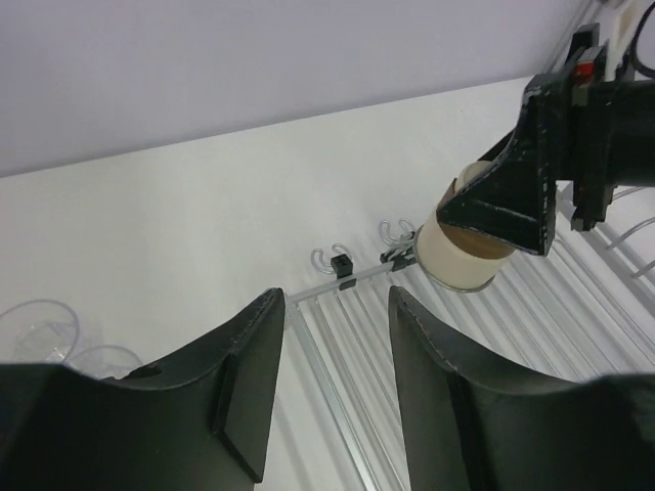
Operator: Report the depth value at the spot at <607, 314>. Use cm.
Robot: Maybe 53.5 centimetres.
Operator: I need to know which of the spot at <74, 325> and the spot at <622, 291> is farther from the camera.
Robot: The spot at <622, 291>, I'd say.
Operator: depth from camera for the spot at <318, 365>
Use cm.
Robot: Somewhere near 46.2 centimetres.
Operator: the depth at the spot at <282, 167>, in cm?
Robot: Around 63.3 centimetres.
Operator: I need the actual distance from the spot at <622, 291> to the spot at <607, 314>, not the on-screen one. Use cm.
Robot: Looks like 5.5 centimetres.
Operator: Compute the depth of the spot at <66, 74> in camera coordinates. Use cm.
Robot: About 50.1 centimetres from the camera.
